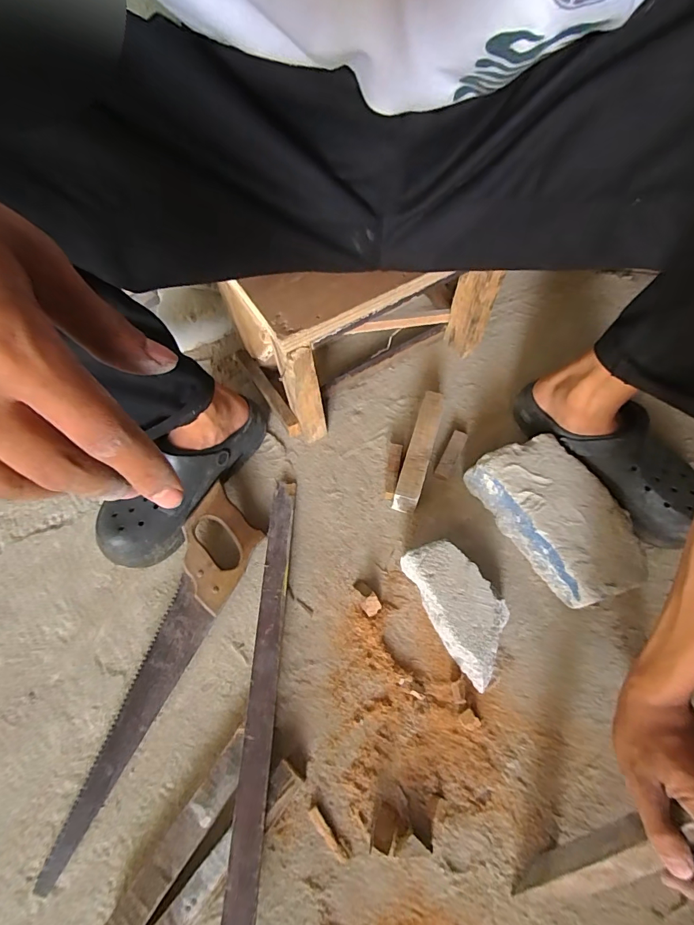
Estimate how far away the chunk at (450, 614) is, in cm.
48.6
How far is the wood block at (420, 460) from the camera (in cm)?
58.9
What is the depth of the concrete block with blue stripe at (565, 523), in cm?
52.6
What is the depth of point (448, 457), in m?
0.595
